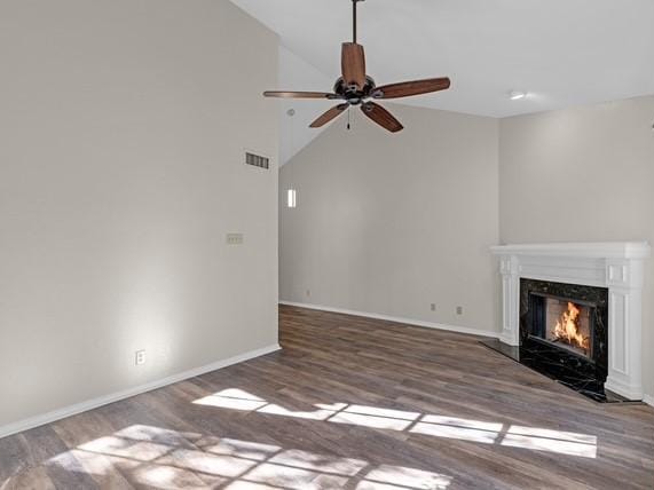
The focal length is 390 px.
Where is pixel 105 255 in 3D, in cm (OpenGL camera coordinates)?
(-182, -9, -321)

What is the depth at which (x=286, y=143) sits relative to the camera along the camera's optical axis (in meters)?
7.42

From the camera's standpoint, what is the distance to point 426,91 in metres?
2.93

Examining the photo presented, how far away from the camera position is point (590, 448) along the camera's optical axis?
2456 millimetres

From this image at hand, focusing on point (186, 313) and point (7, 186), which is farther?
point (186, 313)

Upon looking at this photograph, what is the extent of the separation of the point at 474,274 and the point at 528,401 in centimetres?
246

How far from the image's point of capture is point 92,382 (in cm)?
314

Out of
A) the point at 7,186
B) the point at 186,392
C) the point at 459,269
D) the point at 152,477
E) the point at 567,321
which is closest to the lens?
the point at 152,477

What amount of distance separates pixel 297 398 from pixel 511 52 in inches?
134

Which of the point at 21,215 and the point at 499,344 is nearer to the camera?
the point at 21,215

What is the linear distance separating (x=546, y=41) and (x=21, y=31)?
381 cm

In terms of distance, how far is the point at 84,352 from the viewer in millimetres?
3087

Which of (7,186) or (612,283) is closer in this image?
(7,186)

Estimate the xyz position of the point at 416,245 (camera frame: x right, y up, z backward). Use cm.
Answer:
(140, -1, -608)

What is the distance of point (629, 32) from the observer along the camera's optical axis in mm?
2588

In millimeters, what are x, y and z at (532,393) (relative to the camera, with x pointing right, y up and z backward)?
(1788, -1293, -3374)

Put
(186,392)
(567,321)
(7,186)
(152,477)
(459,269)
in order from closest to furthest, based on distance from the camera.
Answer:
(152,477) → (7,186) → (186,392) → (567,321) → (459,269)

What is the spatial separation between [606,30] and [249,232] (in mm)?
3613

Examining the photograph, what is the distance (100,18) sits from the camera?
315 centimetres

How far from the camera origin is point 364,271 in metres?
6.78

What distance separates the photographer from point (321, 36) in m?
4.35

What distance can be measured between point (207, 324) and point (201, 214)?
114cm

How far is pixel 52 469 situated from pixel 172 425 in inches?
28.7
